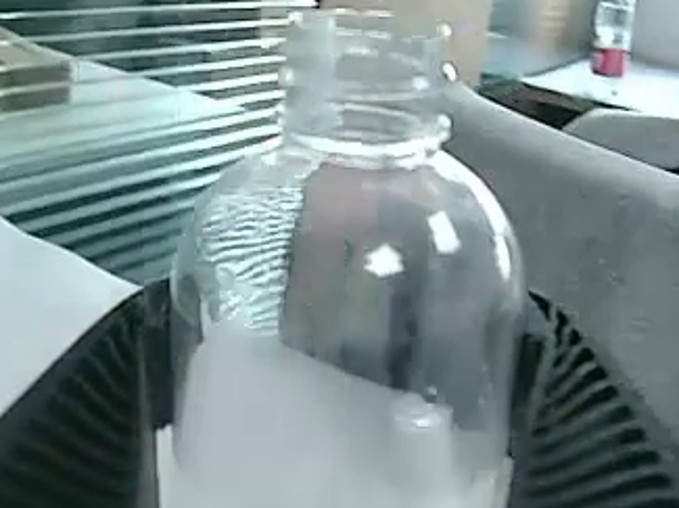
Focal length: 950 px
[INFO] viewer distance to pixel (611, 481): 9 cm
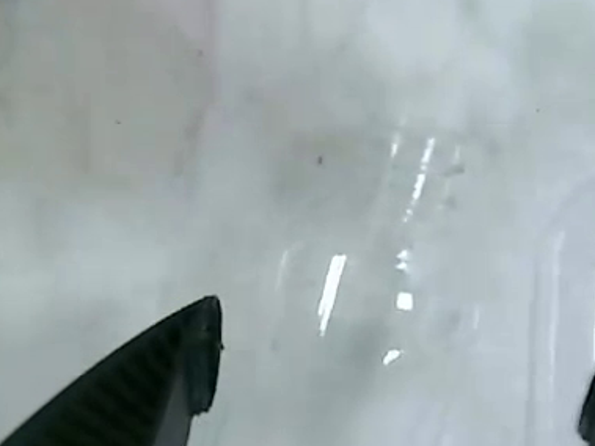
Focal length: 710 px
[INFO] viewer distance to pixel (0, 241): 16 cm
